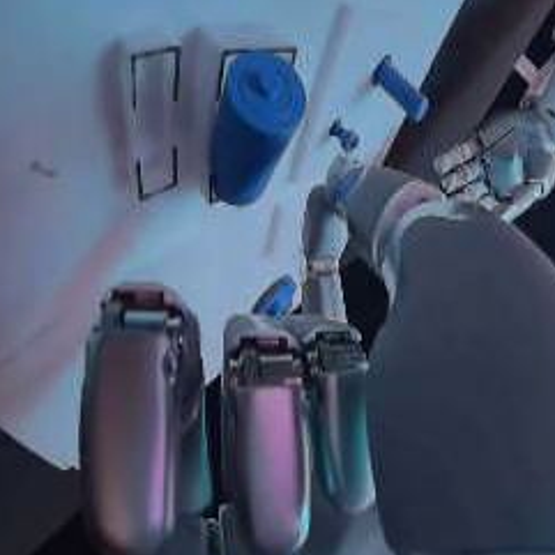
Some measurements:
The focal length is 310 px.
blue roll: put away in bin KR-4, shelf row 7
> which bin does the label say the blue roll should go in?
it should go in bin KR-4.
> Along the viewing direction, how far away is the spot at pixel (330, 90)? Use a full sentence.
In this image, the depth of the spot at pixel (330, 90) is roughly 20.4 cm.
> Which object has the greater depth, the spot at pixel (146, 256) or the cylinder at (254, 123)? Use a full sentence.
Comparing how far the spot at pixel (146, 256) and the cylinder at (254, 123) are from the camera, the farther is the spot at pixel (146, 256).
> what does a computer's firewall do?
blocks unwanted network traffic
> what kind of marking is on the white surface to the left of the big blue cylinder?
it's a rectangle outlined with broken black lines.
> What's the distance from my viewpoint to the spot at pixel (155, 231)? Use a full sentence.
The z-distance from the camera to the spot at pixel (155, 231) is 17.9 cm.
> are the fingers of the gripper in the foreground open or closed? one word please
open
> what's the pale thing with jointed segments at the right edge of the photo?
it's a robotic hand.
